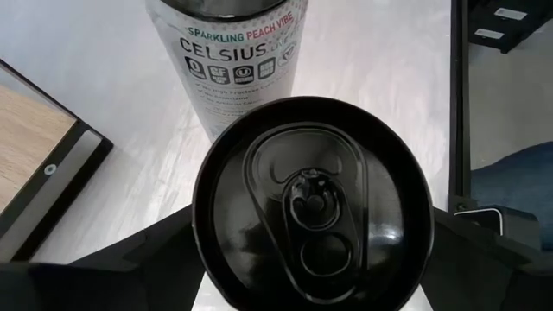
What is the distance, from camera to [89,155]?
20.8 centimetres

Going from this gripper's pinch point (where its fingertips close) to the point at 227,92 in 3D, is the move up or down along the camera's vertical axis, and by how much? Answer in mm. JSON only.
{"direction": "up", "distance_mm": 45}

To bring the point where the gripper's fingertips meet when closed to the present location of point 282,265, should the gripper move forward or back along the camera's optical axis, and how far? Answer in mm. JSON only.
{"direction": "back", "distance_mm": 32}

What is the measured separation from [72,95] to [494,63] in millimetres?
1587

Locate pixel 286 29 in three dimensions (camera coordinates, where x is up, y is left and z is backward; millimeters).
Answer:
(43, -2, -94)

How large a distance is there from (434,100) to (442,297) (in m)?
0.23

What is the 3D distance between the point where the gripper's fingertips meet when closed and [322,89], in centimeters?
17.6

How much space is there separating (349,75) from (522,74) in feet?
4.77

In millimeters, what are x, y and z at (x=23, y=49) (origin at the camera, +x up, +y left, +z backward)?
(98, 231, -250)

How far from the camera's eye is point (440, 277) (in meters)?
0.08

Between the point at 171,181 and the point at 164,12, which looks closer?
the point at 164,12

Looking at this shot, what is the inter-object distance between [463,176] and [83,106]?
33.3 centimetres

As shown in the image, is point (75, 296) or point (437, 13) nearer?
point (75, 296)

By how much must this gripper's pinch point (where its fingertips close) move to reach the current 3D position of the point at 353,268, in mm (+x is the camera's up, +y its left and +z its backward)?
(-11, -10, 34)

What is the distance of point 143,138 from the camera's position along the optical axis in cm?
23.2

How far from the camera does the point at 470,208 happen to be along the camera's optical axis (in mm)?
226

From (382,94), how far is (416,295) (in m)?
0.17

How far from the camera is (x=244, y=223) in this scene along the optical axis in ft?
0.27

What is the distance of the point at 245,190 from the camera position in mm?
85

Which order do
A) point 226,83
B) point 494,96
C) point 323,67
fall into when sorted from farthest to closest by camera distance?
1. point 494,96
2. point 323,67
3. point 226,83

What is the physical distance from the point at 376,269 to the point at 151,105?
0.748 ft

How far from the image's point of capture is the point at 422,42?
28.9cm

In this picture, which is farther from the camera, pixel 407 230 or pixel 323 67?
pixel 323 67

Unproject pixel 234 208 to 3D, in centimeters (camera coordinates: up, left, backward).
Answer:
(-1.5, 1.3, -8.4)

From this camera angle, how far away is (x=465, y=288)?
2.81 inches

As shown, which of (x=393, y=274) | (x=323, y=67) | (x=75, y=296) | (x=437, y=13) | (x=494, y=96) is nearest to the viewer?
(x=75, y=296)

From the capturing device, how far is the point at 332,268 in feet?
0.25
